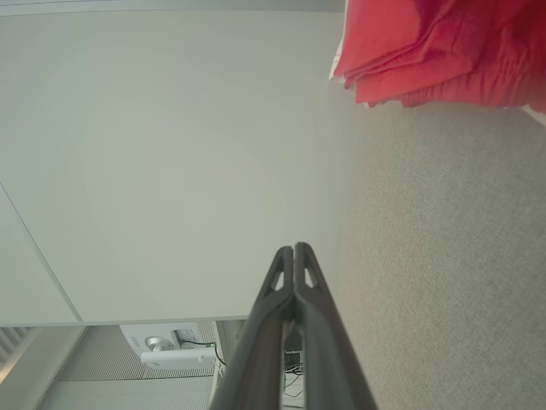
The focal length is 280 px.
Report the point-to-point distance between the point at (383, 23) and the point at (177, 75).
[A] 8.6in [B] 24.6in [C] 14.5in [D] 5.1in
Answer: [B]
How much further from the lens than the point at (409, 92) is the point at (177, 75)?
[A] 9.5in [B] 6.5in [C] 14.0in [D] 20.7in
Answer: [D]
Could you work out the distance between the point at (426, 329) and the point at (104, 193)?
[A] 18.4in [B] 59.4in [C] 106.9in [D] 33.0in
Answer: [D]
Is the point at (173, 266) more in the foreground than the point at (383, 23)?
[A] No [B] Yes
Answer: [A]
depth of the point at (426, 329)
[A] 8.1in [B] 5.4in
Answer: [A]
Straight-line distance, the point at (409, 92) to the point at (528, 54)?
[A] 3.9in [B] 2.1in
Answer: [B]
